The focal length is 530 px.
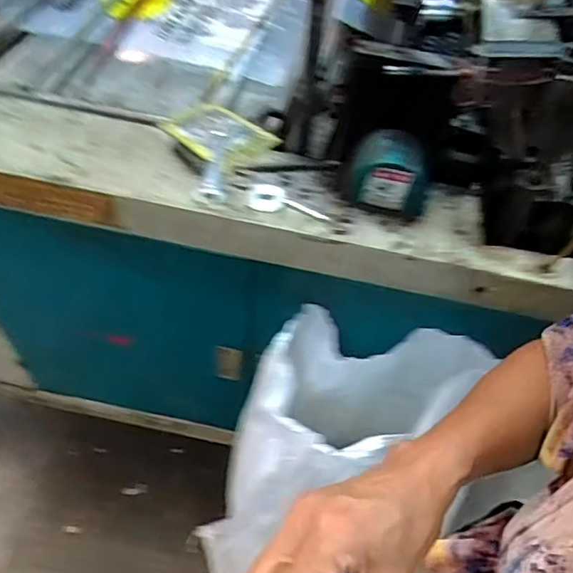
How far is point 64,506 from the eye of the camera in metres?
1.339

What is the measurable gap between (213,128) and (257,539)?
682 mm

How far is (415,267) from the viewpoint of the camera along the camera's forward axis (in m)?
0.704

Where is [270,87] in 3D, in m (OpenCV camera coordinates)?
(-0.031, -0.396, 1.078)

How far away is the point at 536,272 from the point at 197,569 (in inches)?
41.25

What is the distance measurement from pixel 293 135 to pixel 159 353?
0.489 meters

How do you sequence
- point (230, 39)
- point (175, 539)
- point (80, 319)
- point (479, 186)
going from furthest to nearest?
point (175, 539) → point (230, 39) → point (80, 319) → point (479, 186)

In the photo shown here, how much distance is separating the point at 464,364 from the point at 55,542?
1.079 meters

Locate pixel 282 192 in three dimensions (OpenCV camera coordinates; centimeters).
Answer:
(-0.5, -13.1, 74.8)

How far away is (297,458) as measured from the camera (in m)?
0.811

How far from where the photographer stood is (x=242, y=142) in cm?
82.7

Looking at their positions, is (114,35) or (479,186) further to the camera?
(114,35)

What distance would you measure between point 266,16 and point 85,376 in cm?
91.6

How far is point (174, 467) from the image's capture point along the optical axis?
4.700 feet

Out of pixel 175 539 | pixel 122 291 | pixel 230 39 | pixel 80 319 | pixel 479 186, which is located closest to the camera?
pixel 479 186

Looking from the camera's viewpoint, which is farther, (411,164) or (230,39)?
(230,39)

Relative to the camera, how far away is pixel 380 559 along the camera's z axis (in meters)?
0.269

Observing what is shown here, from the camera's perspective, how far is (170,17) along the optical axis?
1.228 m

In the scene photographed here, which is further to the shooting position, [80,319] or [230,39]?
[230,39]

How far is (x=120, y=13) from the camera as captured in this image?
118.4 centimetres

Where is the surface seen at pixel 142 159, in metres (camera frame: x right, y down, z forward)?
(-0.209, -0.183, 0.788)

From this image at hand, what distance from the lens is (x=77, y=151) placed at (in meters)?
0.792

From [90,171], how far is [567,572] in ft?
2.392
